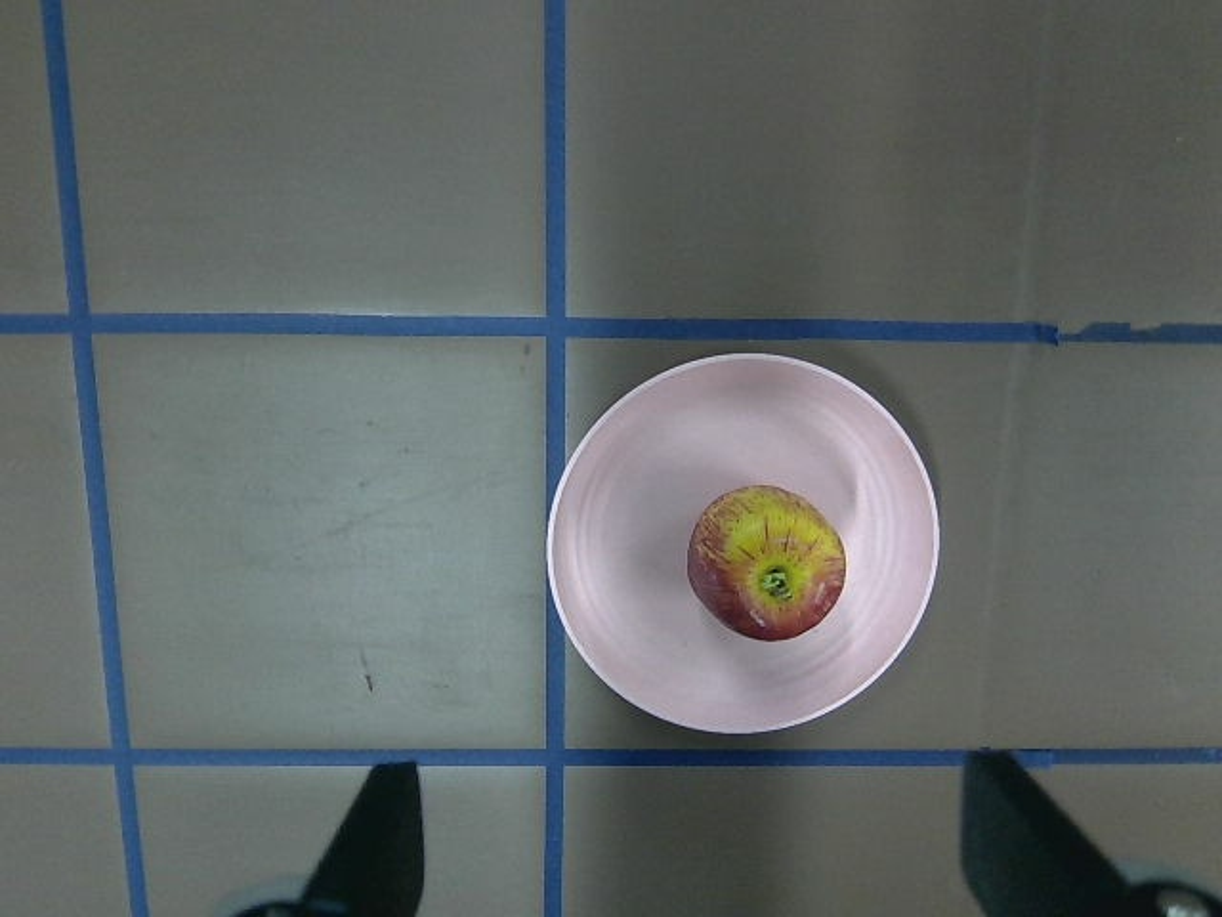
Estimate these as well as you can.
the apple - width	7 cm
